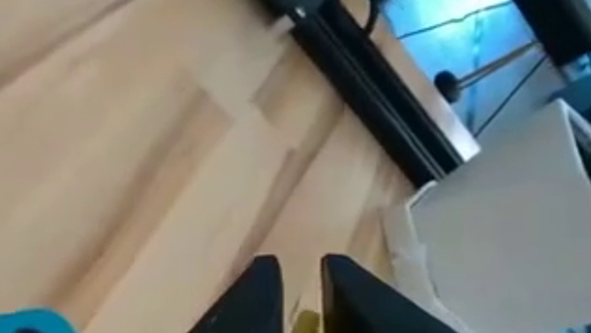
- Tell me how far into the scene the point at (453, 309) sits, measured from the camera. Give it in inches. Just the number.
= 16.6
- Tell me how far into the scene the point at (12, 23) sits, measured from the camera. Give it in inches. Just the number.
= 10.7
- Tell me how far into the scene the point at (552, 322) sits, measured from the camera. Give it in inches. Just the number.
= 15.7
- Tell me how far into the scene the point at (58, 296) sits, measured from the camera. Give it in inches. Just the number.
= 9.2
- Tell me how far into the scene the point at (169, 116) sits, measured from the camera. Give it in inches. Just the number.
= 12.9
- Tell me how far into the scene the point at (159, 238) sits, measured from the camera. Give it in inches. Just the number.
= 11.3
